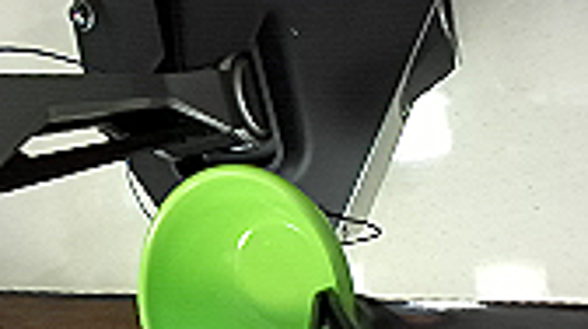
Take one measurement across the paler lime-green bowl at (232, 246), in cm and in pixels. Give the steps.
Real size: about 10.6 cm
Edge pixels: (145, 246), (341, 246)
Apparent size = 341 - 145 = 196 px
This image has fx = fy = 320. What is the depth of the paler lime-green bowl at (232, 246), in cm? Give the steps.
Depth = focal length * real size / apparent size = 320 * 10.6 / 196 = 17.3 cm
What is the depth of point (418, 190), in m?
0.715
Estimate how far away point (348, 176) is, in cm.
42.0
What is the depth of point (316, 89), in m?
0.427
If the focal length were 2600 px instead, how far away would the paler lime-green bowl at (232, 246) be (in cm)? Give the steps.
Depth = focal length * real size / apparent size = 2600 * 10.6 / 196 = 140.6 cm
